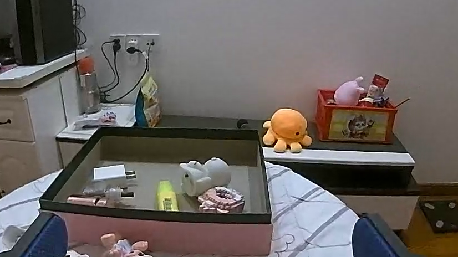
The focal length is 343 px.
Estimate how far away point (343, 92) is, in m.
1.333
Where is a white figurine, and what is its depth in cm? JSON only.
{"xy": [206, 173], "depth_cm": 46.0}
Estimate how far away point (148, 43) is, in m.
1.541
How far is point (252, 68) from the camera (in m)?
1.515
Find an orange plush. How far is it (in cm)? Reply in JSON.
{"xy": [286, 130], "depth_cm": 127.8}
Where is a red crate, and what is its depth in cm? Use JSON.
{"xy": [356, 117], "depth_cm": 129.9}
